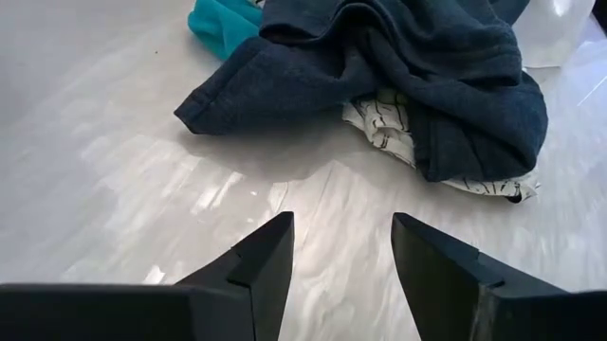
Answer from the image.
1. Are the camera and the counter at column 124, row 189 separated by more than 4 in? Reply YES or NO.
YES
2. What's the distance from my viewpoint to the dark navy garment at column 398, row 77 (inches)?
7.3 in
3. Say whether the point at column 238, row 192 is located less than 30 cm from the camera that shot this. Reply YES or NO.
YES
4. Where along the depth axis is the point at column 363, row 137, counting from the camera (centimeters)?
21.4 cm
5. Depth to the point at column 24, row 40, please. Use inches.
7.3 in
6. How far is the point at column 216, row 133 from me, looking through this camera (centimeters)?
17.3 cm
